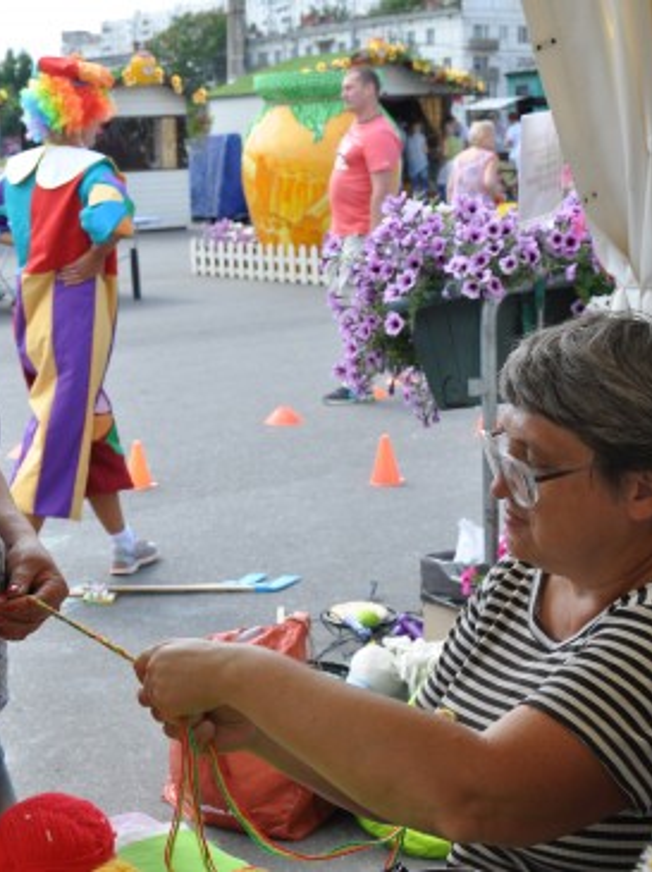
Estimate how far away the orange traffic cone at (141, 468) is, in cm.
714.3
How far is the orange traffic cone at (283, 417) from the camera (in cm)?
852.7
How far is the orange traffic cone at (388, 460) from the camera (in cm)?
703.9
